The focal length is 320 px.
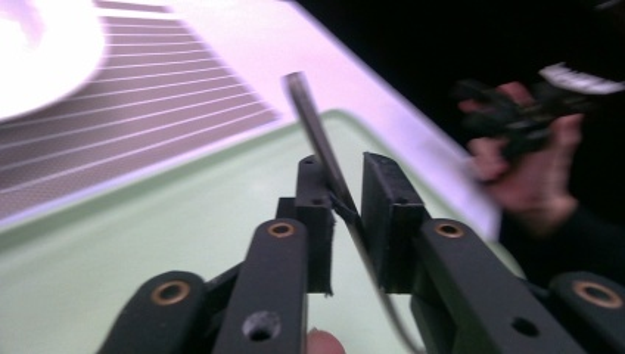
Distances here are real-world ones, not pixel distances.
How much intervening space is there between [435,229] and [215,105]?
0.773ft

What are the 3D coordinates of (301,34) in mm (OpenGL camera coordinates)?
(-15, 224, -503)

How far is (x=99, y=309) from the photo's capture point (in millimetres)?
132

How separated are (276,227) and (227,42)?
33.8cm

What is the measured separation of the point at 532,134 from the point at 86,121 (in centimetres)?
42.8

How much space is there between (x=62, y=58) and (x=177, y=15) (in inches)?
7.67

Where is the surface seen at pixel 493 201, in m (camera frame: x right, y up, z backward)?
(0.264, -0.036, -0.461)

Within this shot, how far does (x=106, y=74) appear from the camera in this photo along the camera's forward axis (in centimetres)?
22.5

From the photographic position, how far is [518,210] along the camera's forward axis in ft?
1.449

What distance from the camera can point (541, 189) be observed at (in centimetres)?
41.2

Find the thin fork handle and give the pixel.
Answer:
(313, 123)

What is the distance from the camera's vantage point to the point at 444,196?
0.387m

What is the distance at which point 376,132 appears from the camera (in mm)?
415

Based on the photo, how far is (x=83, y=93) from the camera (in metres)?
0.202

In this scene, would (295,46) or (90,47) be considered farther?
(295,46)

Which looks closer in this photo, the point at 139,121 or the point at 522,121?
the point at 139,121

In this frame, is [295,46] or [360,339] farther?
[295,46]

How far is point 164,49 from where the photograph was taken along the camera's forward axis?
0.928ft
